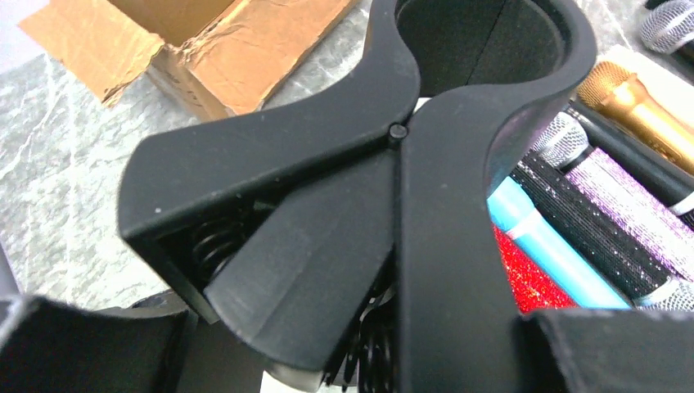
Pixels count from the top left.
**Give the 3D distance separating pixel (233, 102) and pixel (183, 170).**
24.1 cm.

**Relative to the camera, is pixel (233, 102) farther off than pixel (307, 219)?**
Yes.

**Pixel (31, 164) nearer to the lens than pixel (183, 170)?**
No.

**What's the distance from my viewpoint to pixel (189, 309)?**
7.1 cm.

**Which one's further back, pixel (214, 63) or pixel (670, 51)?**
Pixel (670, 51).

